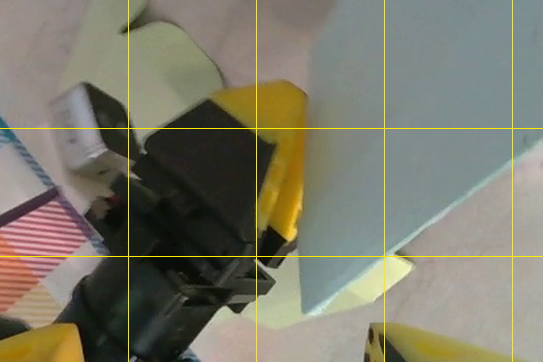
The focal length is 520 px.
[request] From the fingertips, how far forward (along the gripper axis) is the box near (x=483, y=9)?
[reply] 0.059 m.
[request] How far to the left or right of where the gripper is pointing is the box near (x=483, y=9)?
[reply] Right by 0.063 m.
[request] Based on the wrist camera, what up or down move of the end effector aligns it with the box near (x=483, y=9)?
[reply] Up by 0.049 m.
